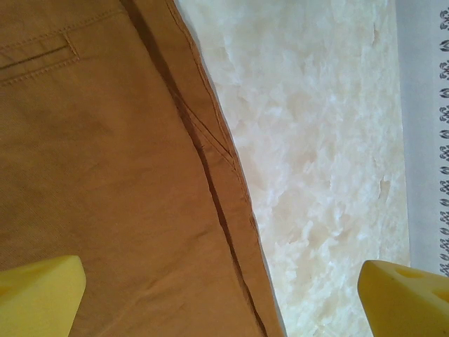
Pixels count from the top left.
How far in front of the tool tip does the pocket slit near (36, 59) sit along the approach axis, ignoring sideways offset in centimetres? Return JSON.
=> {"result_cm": 11.5}
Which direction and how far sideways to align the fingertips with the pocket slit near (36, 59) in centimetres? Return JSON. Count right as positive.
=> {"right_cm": -11.7}
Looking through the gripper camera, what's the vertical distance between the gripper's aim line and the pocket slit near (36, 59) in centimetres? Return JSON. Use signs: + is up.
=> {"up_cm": 6.0}
